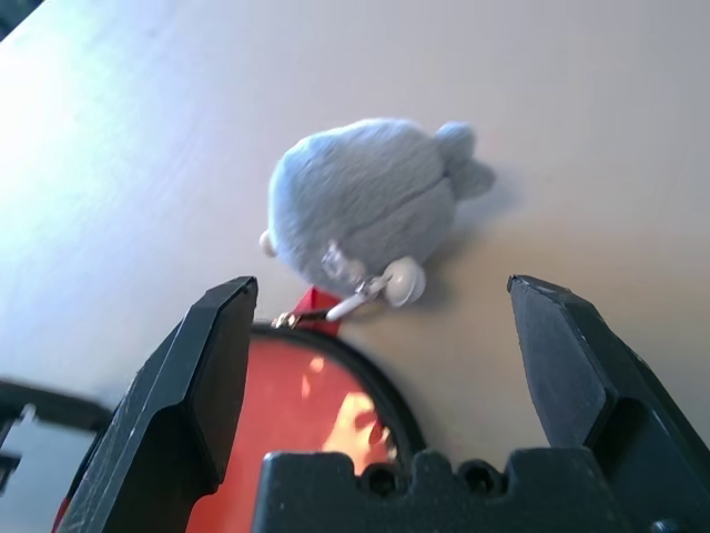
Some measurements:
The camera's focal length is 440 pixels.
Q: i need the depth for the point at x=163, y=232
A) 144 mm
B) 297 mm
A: B
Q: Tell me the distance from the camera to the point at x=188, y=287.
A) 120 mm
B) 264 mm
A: B
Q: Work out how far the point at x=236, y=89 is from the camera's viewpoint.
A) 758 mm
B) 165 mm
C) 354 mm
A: C
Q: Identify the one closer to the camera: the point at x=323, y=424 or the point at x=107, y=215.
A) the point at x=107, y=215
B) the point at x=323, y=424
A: B
